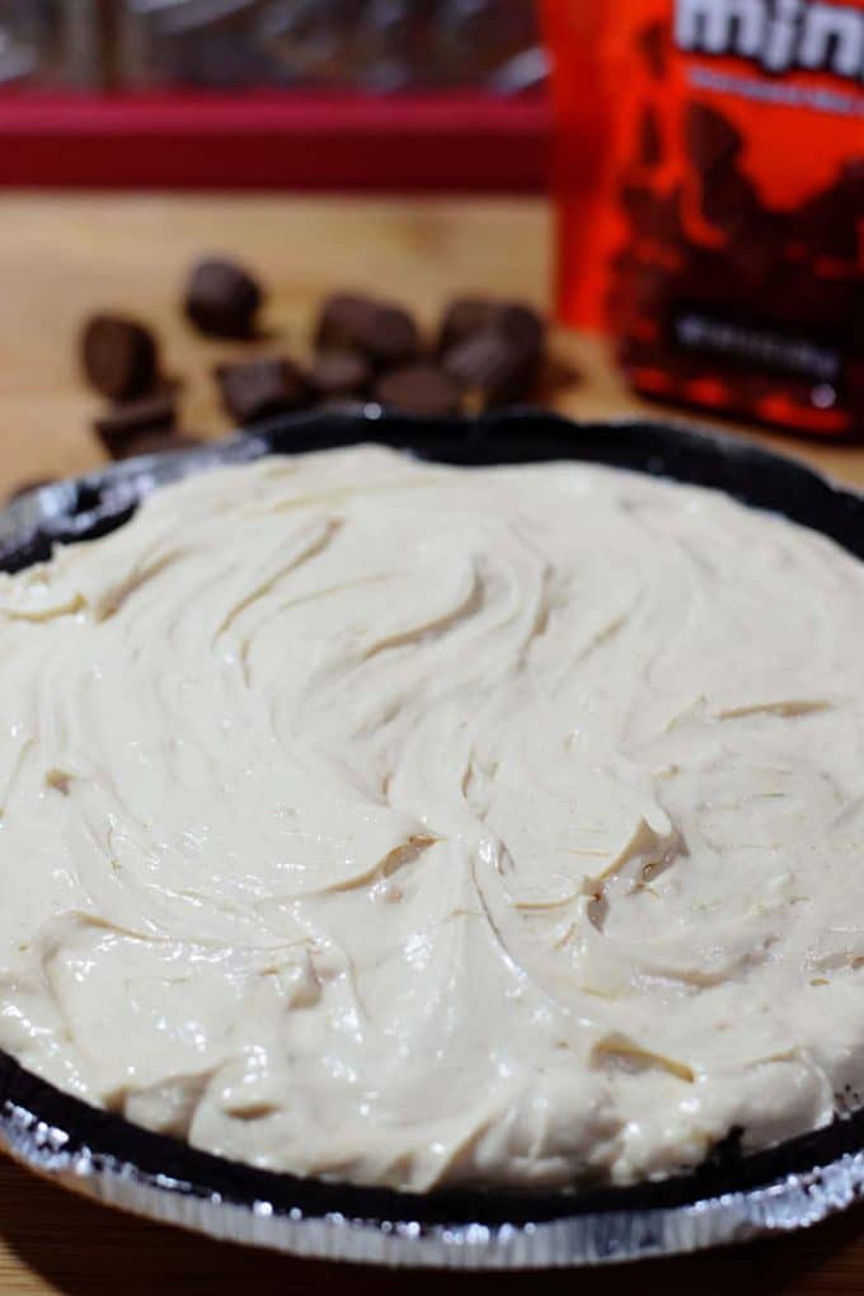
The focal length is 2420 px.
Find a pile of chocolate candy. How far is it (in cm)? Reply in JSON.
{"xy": [333, 371], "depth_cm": 69.9}
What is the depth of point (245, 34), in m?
0.835
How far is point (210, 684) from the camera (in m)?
0.527
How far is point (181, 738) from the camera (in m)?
0.516
